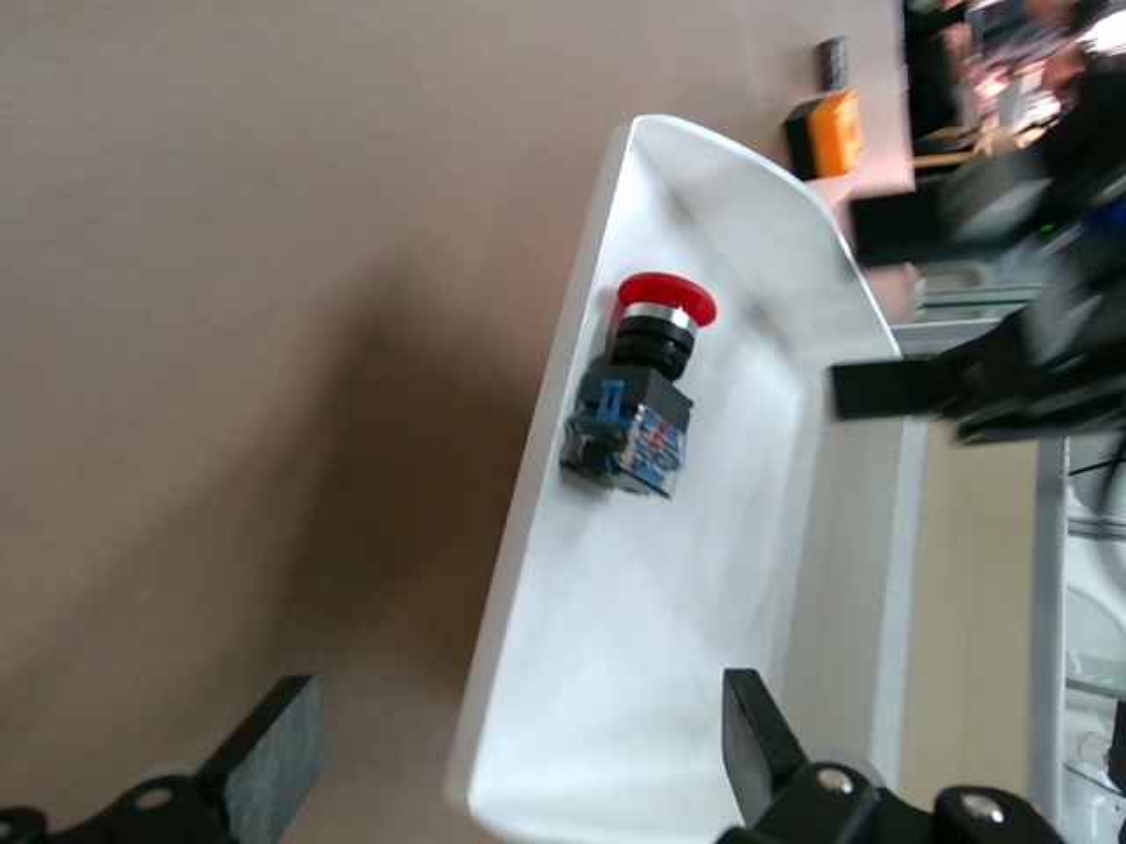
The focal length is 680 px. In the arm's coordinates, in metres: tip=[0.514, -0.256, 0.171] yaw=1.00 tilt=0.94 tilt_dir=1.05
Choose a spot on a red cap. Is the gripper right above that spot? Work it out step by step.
Red cap: at (662, 289)
Where the gripper would land: (174, 575)
Gap right in the image ≈ 0.122 m
Gap up in the image ≈ 0.112 m
Image right, in the arm's axes = (cos(yaw), sin(yaw)) = (cos(1.00), sin(1.00)) = (0.540, 0.841)
Image up, in the arm's axes = (-sin(yaw), cos(yaw)) = (-0.841, 0.540)
Move = gap right × image right + gap up × image up = 0.122 × (0.540, 0.841) + 0.112 × (-0.841, 0.540) = (-0.028, 0.163) m
New position = tip + move = (0.514, -0.256) + (-0.028, 0.163) = (0.486, -0.093) m
Distance to move = √((-0.028)² + 0.163²) = 0.165 m
Lined up (within 0.02 m)? 0.165 ≥ 0.02, so no
